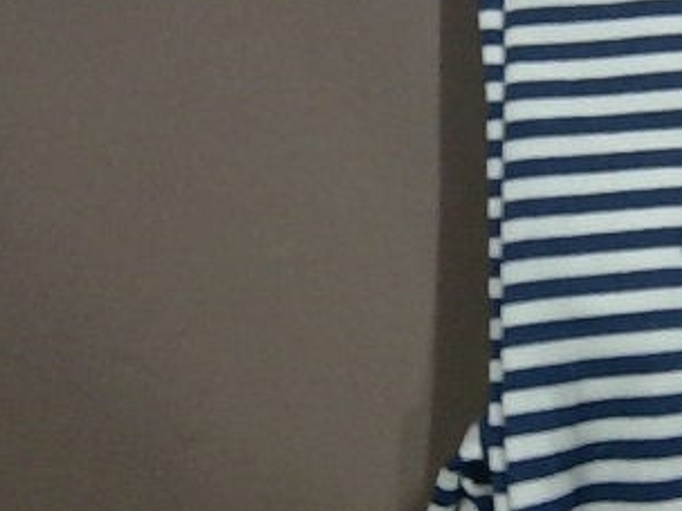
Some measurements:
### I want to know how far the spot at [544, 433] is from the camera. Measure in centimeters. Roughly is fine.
about 16 centimeters

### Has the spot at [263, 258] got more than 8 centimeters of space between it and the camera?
yep

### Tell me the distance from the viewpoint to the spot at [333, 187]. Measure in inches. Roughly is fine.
about 7 inches

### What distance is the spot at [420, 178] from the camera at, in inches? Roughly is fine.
about 7 inches

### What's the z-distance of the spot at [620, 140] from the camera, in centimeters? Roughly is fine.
about 17 centimeters

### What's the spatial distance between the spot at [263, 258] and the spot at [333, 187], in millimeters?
about 16 millimeters

